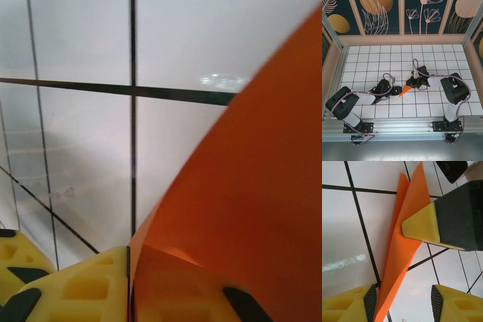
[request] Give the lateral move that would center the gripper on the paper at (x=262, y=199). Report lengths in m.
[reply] right by 0.035
